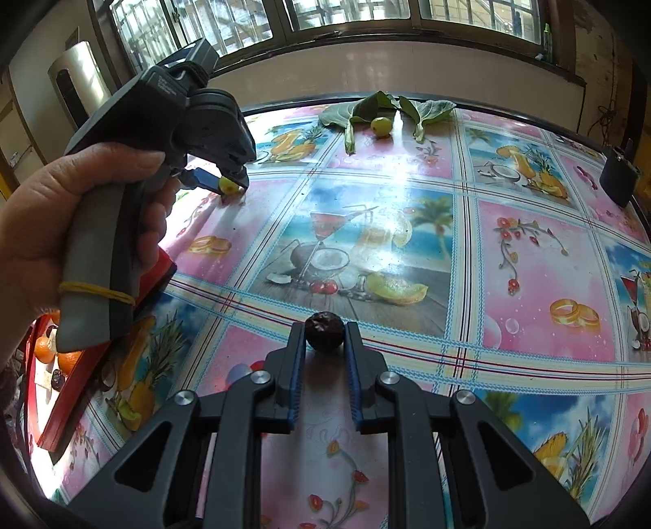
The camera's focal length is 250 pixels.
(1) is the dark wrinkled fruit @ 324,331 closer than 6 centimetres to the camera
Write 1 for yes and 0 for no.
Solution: 0
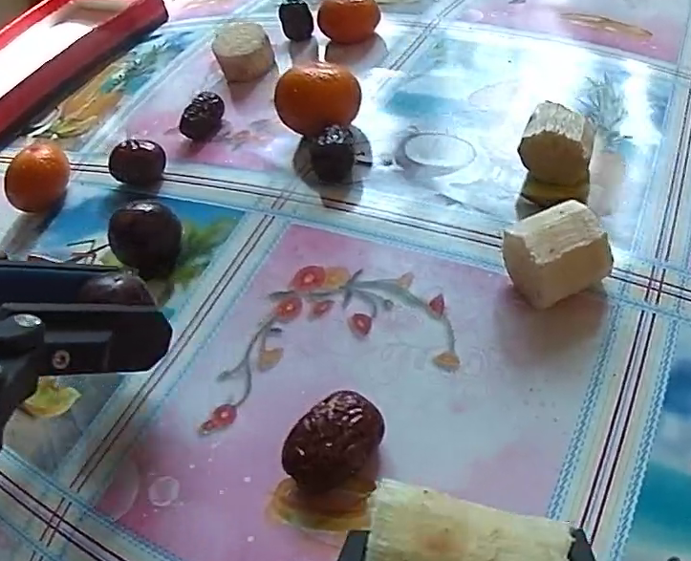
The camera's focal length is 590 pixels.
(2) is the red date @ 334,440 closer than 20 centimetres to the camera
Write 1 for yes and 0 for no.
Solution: 1
